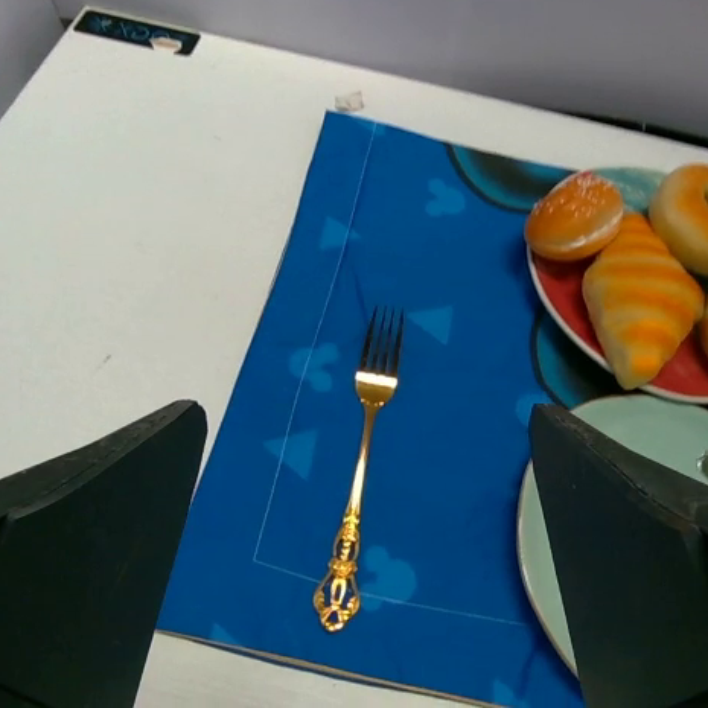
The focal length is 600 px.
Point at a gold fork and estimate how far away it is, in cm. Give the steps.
Pixel: (358, 465)
Opposite edges: (331, 632), (387, 310)
Apparent size = sqrt((387 - 331)^2 + (632 - 310)^2) = 327 px
True size: about 21.3 cm
Distance from the camera = focal length * true size / apparent size = 600 * 21.3 / 327 = 39.1 cm
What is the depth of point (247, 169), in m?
0.486
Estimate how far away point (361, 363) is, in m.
0.410
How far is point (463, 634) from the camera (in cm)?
33.9
